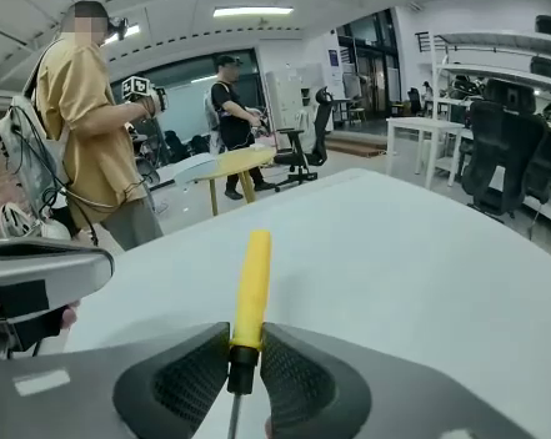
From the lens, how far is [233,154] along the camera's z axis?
1282mm

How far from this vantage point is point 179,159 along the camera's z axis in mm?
3851

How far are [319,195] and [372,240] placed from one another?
141 millimetres

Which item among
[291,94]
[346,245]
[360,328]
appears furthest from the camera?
[291,94]

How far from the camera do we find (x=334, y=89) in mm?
4565

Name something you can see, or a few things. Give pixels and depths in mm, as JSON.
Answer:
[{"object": "screwdriver", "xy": [251, 278], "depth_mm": 113}]

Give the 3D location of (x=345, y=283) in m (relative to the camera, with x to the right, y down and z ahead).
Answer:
(0.072, 0.064, 0.183)

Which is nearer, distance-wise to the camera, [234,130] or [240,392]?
[240,392]

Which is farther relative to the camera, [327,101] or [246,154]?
[327,101]

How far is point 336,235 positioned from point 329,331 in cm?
13.1

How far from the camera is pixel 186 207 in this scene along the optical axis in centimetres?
262.7

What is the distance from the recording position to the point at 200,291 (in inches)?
7.65

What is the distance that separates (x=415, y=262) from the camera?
7.43 inches

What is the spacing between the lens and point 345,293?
0.173m

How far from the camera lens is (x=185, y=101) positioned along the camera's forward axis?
370.9cm

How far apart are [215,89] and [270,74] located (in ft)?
9.203

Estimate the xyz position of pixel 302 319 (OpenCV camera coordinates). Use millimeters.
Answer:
(27, 89, 156)

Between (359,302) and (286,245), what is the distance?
11.3 centimetres
